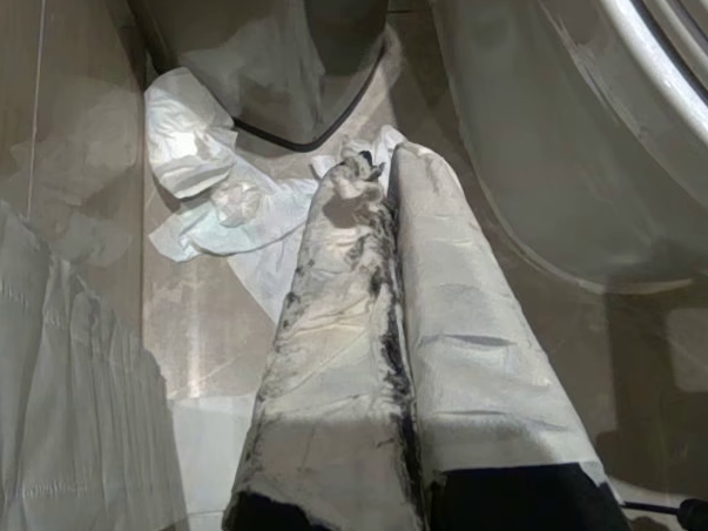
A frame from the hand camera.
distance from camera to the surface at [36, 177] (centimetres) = 47.9
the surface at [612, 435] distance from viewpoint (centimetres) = 70.7
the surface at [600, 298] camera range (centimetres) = 74.5
